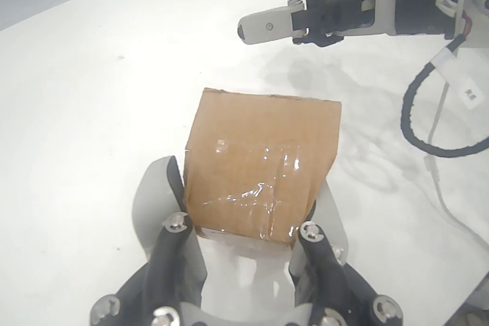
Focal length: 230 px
With the gripper opened to 140 mm, will the cardboard at pixel (260, 155) fit between the fingers? Answer yes or no.
yes

